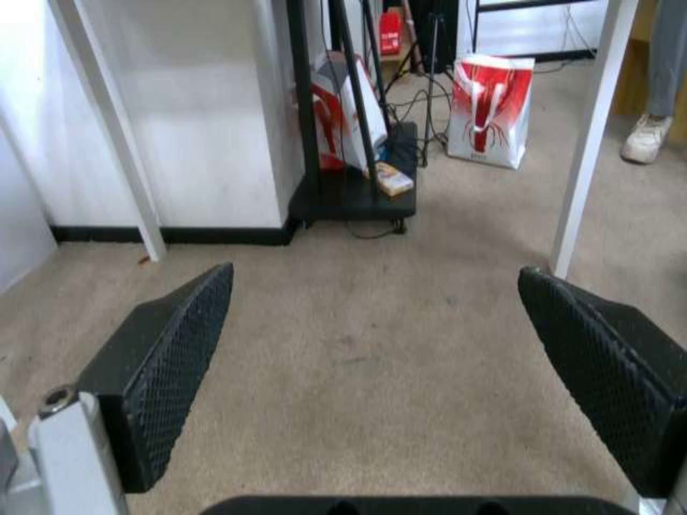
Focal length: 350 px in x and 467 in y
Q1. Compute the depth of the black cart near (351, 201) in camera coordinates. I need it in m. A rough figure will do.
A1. 1.13 m

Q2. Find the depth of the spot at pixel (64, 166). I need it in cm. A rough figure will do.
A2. 115 cm

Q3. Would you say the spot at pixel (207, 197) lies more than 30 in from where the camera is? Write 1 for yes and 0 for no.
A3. 1

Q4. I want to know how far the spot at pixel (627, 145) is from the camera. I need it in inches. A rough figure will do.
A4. 53 in

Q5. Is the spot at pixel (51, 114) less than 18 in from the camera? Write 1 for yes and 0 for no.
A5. 0

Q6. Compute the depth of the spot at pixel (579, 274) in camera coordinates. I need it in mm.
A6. 896 mm

